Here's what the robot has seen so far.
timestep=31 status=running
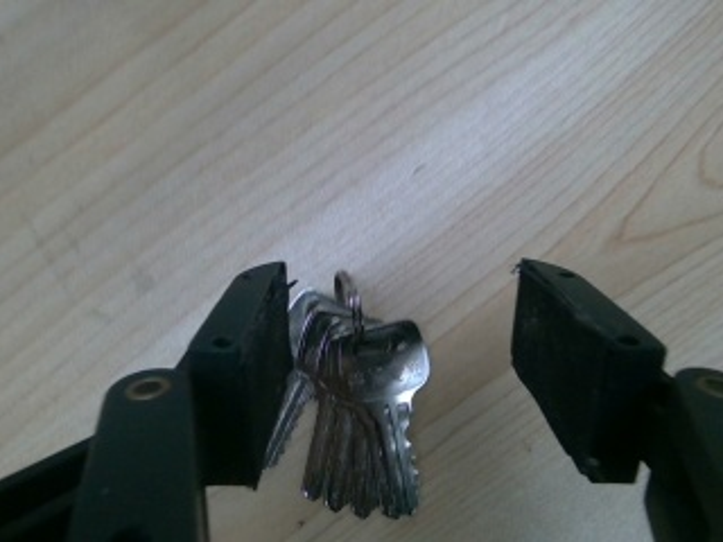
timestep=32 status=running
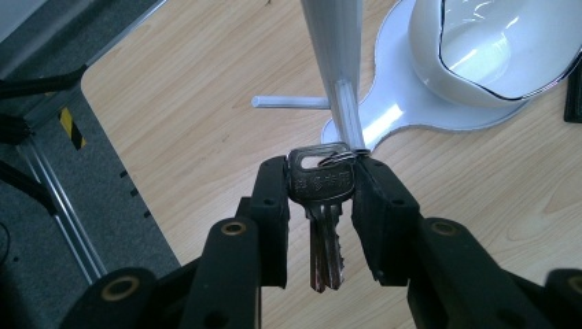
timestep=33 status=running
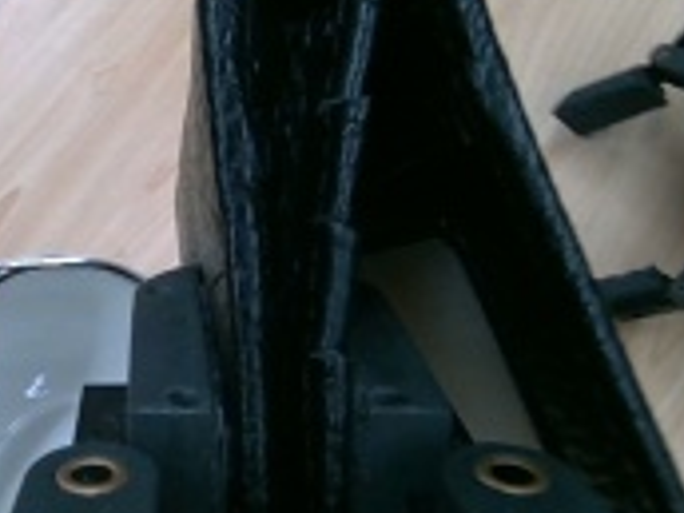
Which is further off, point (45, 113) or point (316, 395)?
point (45, 113)
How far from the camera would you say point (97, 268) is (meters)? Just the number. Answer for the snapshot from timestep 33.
0.267
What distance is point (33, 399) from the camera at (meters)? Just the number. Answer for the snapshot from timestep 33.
0.322
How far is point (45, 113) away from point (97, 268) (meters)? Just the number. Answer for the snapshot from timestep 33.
0.175
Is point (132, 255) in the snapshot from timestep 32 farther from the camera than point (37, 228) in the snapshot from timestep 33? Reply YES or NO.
YES
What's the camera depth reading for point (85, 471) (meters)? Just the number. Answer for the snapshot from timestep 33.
0.072
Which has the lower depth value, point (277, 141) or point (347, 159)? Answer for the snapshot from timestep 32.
point (347, 159)
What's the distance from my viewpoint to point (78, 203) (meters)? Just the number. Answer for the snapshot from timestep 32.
1.114
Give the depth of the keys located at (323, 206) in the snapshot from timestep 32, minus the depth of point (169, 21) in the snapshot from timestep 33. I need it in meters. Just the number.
-0.336
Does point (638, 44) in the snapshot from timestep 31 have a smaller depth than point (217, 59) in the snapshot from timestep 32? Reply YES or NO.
YES
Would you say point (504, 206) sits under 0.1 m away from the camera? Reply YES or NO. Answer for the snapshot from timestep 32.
NO
